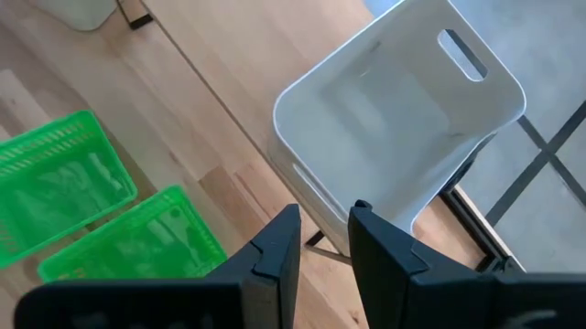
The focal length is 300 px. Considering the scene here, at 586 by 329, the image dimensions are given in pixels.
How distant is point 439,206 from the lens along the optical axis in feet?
1.575

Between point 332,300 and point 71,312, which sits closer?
point 71,312

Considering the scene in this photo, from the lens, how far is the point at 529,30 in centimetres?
195.8

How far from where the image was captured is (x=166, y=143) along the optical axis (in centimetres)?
39.1

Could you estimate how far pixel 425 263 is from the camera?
64mm

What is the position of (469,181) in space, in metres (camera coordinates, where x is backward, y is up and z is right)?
(-1.717, -0.094, 1.002)

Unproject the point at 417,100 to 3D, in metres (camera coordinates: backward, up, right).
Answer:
(-0.303, 0.066, 0.124)

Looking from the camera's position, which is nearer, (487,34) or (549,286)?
(549,286)

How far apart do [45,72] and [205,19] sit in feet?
0.809

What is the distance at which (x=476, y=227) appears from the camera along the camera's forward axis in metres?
0.472

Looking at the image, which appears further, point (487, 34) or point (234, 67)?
point (487, 34)

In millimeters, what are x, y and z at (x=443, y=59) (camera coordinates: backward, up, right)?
(-278, 100, 138)

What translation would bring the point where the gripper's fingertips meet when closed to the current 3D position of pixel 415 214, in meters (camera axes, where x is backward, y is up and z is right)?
(-0.124, -0.020, 0.082)

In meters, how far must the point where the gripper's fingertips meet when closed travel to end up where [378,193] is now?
0.193

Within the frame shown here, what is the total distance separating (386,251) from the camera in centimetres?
7.1

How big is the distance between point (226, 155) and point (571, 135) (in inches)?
98.29

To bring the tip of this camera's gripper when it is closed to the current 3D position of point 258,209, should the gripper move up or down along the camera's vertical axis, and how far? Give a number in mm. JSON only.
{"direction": "down", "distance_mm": 43}

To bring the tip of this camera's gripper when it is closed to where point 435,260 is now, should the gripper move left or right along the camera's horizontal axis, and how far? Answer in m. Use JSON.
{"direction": "right", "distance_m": 0.020}

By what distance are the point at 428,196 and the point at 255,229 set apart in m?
0.237

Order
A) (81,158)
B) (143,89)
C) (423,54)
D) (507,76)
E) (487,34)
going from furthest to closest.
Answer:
1. (487,34)
2. (143,89)
3. (81,158)
4. (423,54)
5. (507,76)

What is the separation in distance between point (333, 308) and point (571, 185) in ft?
7.488

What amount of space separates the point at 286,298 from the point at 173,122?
38.1cm

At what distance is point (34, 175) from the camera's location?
0.344 meters

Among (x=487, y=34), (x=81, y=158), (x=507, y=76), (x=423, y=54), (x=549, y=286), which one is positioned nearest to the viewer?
(x=549, y=286)

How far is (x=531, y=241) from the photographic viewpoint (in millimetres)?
1748

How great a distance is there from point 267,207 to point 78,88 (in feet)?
0.946

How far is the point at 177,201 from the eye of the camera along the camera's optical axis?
0.378 meters
